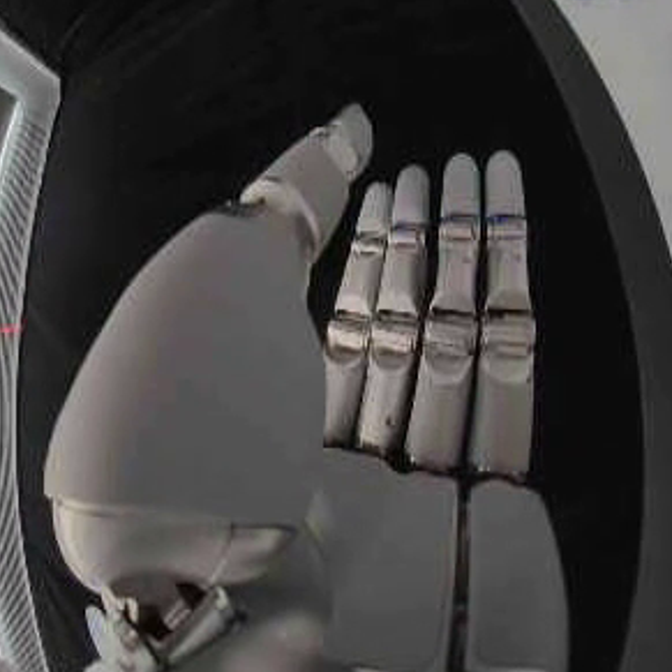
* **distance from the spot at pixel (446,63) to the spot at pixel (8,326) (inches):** 64.7
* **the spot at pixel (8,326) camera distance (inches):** 32.8
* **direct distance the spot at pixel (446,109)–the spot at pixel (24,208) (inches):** 60.7
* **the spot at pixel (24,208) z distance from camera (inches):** 33.1
